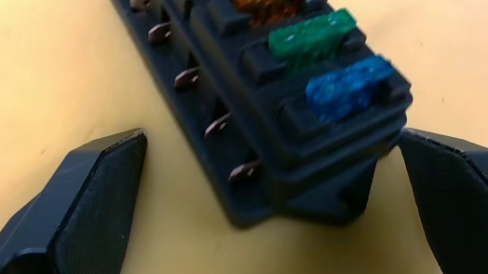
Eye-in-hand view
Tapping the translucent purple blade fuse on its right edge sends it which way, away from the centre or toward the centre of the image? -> toward the centre
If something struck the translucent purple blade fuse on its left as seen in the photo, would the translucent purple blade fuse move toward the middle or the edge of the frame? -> the edge
